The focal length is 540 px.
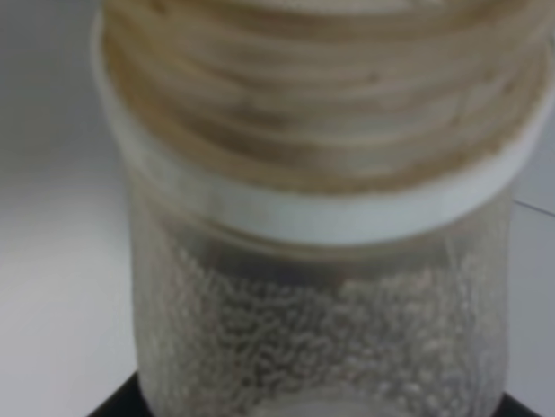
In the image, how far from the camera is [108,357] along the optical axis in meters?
0.260

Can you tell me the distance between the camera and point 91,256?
0.228m

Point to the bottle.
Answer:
(325, 261)

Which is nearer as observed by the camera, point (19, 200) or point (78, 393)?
point (19, 200)

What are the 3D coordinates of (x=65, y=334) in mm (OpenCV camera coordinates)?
(-89, 53, 230)

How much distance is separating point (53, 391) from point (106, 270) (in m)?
0.056

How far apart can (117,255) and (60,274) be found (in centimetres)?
2.9

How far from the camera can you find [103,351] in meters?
0.256

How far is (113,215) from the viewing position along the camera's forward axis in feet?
0.757

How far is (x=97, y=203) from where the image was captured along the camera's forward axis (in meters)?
0.221

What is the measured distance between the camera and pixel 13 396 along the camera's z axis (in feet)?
0.707

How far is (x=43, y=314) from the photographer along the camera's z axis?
0.215 m

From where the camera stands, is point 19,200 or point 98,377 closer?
point 19,200

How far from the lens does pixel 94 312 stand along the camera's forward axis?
0.792ft

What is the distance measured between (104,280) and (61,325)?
0.083ft

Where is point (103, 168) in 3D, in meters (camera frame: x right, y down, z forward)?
(-0.070, -0.016, 0.218)
